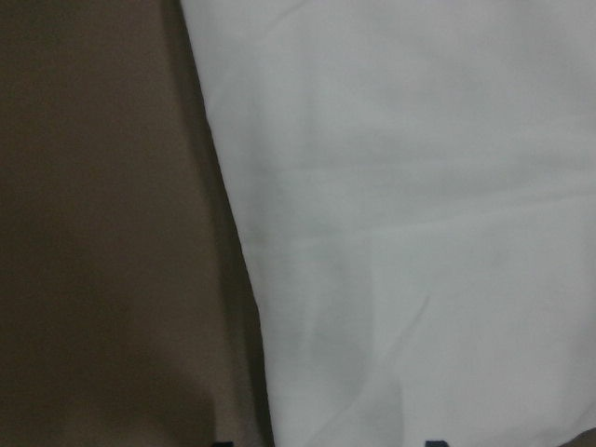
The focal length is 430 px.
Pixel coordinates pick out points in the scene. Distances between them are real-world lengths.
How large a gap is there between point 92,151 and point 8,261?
4.5 cm

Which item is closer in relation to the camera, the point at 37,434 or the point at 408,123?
the point at 37,434

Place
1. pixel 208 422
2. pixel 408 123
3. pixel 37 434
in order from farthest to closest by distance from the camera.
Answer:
pixel 408 123 > pixel 208 422 > pixel 37 434

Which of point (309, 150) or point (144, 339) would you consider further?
point (309, 150)

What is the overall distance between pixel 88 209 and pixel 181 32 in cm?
7.4

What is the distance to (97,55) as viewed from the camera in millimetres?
151

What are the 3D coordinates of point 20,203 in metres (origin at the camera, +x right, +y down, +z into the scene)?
(-0.092, -0.007, 0.142)

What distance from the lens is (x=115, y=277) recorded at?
152 mm

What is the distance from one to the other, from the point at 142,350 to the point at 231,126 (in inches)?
3.54

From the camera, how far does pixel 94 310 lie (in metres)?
0.150

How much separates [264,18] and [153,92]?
54 millimetres

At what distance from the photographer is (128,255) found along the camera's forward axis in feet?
0.505

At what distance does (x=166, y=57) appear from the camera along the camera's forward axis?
0.525 ft

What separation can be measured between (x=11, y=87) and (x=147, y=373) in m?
0.108

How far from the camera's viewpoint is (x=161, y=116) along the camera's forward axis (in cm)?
15.9

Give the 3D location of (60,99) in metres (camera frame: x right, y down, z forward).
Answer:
(-0.081, -0.043, 0.147)

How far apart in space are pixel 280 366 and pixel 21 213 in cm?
10.8

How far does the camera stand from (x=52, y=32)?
14.6 cm

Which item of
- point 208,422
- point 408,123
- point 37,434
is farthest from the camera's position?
point 408,123

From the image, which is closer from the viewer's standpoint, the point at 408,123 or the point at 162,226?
the point at 162,226

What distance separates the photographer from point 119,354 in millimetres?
152

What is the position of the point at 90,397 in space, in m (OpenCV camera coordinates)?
(-0.072, 0.059, 0.149)

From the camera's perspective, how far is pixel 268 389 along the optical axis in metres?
0.172
